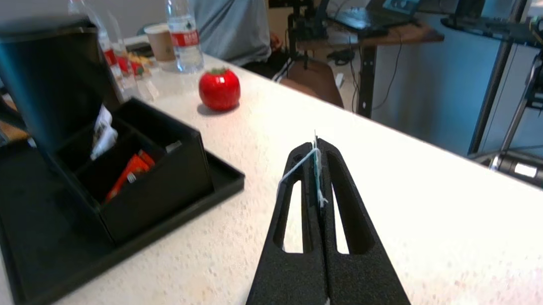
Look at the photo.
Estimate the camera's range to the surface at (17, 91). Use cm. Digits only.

41.5

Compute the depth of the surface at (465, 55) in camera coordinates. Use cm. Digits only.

134.1

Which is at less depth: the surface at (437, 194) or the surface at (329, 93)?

surface at (437, 194)

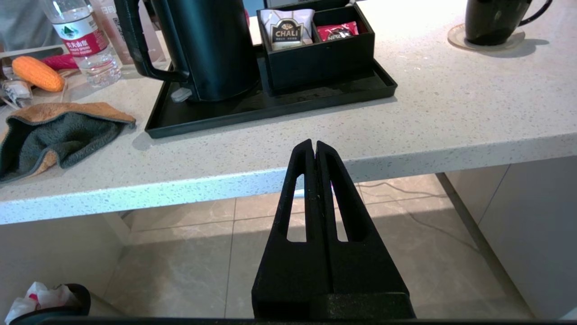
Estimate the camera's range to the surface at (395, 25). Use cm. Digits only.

62.5

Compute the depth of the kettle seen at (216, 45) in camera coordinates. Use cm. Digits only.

42.3

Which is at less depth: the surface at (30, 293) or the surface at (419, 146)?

surface at (419, 146)

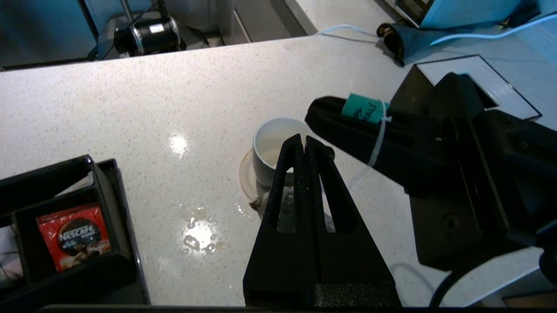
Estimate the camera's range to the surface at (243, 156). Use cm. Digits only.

47.1

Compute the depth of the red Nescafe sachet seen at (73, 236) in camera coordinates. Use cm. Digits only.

32.1

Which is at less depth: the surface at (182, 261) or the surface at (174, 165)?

surface at (182, 261)

